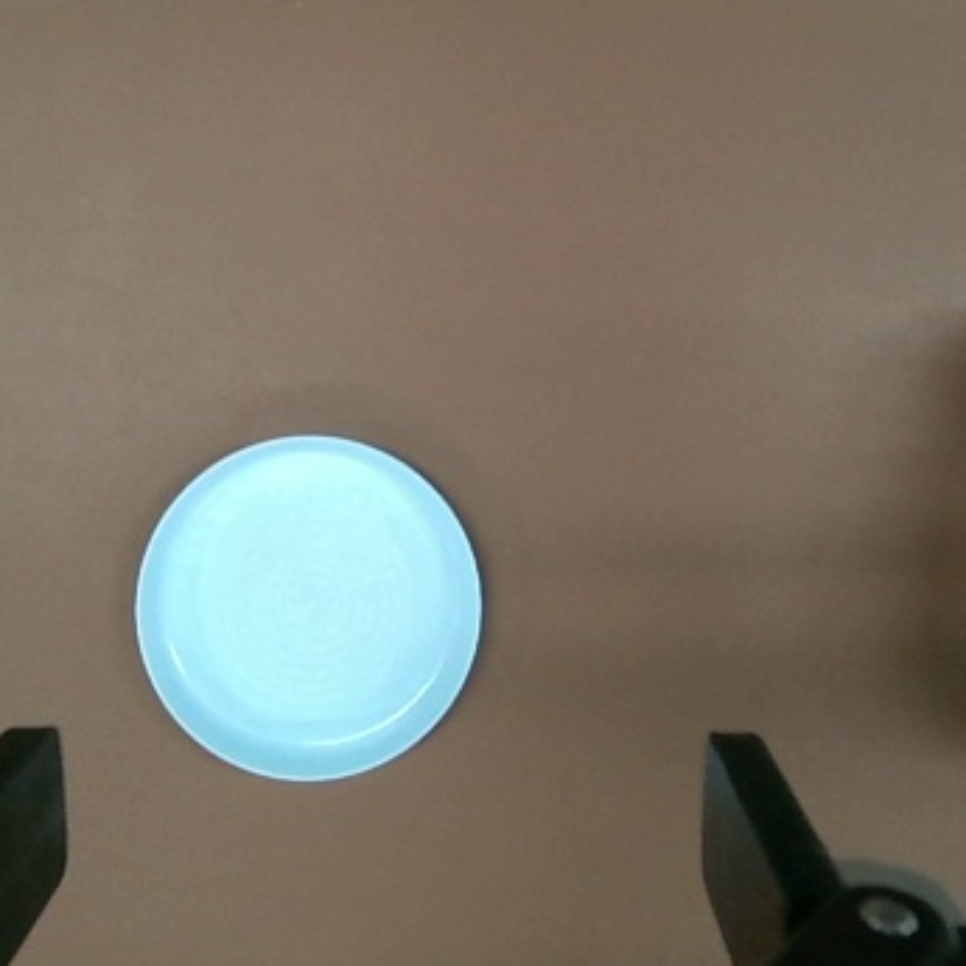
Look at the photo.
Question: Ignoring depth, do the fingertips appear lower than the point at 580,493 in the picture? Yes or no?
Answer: yes

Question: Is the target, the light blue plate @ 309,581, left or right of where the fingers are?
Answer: left

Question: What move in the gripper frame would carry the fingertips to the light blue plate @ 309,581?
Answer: left: 69 millimetres / down: 85 millimetres / forward: 431 millimetres

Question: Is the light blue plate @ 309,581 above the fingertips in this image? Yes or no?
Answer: yes

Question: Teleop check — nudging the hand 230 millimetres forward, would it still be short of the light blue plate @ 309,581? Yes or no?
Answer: yes

